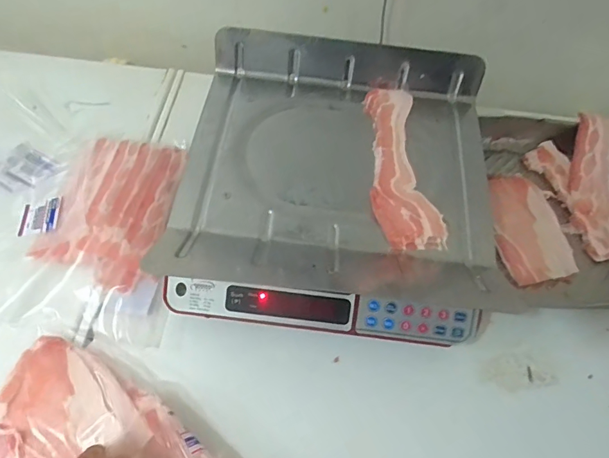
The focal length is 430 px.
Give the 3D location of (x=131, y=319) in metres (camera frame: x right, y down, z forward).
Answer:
(-0.197, 0.103, 0.493)

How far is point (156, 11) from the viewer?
0.745 m

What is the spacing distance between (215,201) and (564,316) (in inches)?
17.44

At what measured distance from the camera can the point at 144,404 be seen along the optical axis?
43.7 cm

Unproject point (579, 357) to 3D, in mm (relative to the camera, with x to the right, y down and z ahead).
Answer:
(325, 152, 512)

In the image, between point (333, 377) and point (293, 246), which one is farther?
point (333, 377)

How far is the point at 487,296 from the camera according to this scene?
0.400 metres

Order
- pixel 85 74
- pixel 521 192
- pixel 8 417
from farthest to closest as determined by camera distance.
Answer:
pixel 85 74 > pixel 521 192 > pixel 8 417

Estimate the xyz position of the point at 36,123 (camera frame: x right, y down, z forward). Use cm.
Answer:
(-39.9, -15.8, 64.5)

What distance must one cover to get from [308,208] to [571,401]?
36.9 centimetres

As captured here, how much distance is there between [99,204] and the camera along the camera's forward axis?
53.7 centimetres

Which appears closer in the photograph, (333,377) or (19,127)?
(333,377)

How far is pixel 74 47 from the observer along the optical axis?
31.09 inches

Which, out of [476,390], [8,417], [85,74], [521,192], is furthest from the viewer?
[85,74]

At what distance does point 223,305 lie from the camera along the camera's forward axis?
1.577 feet

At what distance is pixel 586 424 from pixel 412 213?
302 mm

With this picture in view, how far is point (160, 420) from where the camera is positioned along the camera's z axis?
42.3cm

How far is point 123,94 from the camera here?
0.693 m

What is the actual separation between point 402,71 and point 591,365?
425mm

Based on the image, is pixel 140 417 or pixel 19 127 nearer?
pixel 140 417

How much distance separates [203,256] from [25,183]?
1.101 feet

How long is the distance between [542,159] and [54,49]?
857 mm

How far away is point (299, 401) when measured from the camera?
48.6 cm
